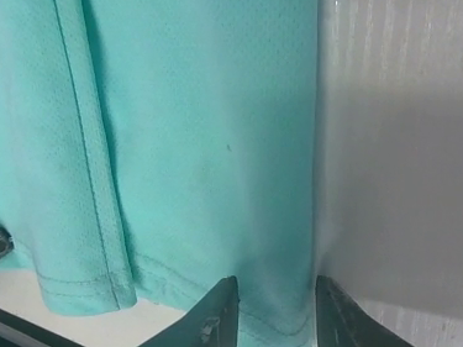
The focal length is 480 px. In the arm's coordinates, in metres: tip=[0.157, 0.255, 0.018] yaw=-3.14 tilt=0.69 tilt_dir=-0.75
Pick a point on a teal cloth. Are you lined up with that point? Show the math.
Teal cloth: at (115, 80)
Going straight down, the gripper lands at: (276, 289)
Error right in the image ≈ -0.060 m
Error up in the image ≈ 0.058 m
Image right, in the arm's axes = (cos(yaw), sin(yaw)) = (cos(-3.14), sin(-3.14)) = (-1.000, -0.002)
Image up, in the arm's axes = (-sin(yaw), cos(yaw)) = (0.002, -1.000)
Move = error right × image right + error up × image up = -0.060 × (-1.000, -0.002) + 0.058 × (0.002, -1.000) = (0.060, -0.058) m
New position = tip + move = (0.157, 0.255) + (0.060, -0.058) = (0.217, 0.197) m
Distance to move = √(0.060² + (-0.058)²) = 0.083 m
Lined up (within 0.02 m)? 0.083 ≥ 0.02, so no
